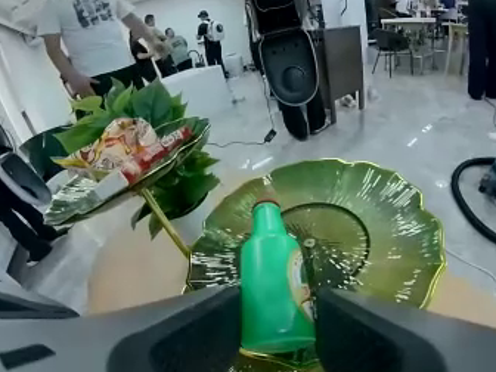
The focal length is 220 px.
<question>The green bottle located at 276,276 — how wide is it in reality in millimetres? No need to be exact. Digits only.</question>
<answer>34</answer>
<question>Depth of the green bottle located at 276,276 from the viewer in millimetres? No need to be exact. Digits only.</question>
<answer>109</answer>
